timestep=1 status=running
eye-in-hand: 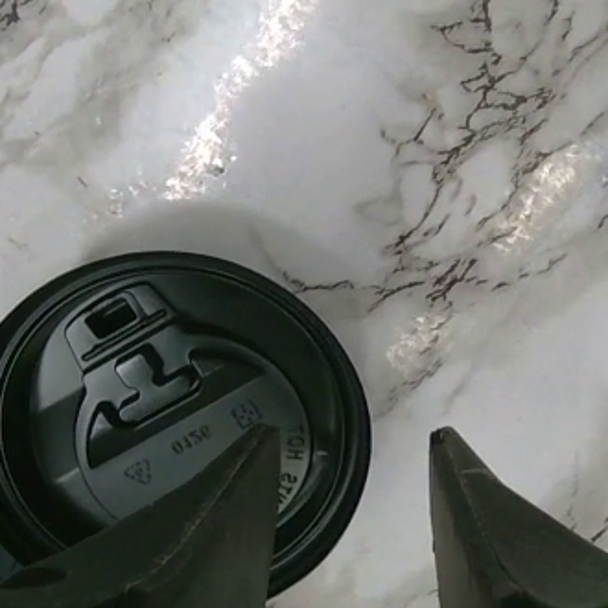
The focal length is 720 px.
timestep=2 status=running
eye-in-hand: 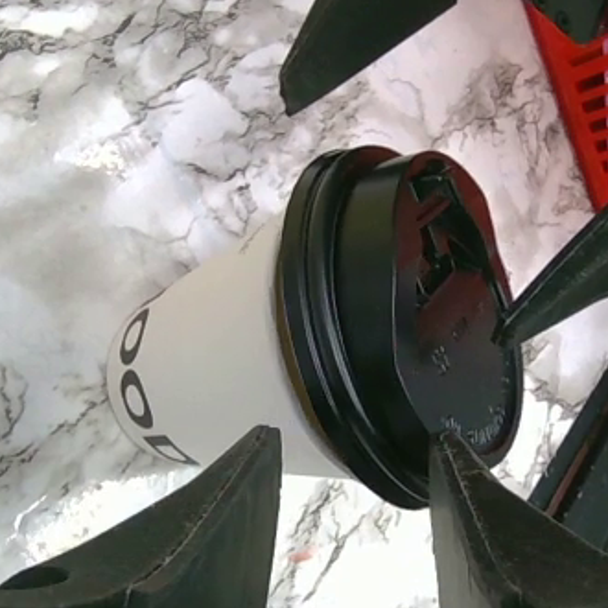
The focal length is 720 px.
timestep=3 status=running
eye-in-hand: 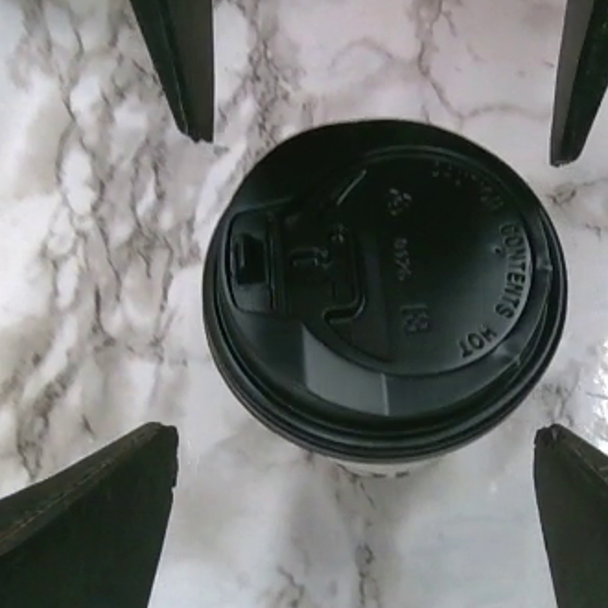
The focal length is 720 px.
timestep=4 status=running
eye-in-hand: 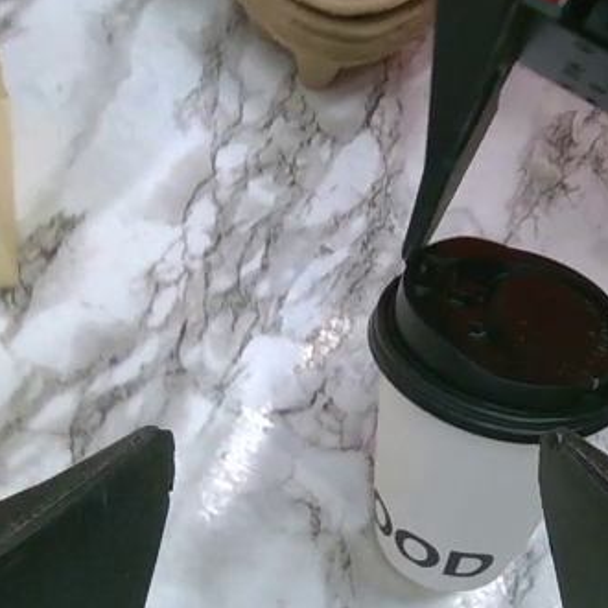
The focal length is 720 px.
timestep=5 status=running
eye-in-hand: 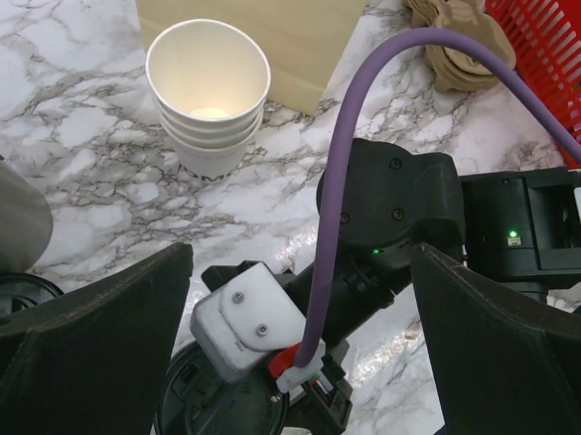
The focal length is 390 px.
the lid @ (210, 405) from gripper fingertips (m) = 0.168
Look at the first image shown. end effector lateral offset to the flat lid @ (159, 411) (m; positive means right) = -0.049
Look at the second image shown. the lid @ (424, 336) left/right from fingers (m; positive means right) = +0.015
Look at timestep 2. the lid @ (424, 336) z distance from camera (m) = 0.164
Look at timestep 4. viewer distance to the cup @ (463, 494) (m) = 0.239
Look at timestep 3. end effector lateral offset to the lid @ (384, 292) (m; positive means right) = +0.006
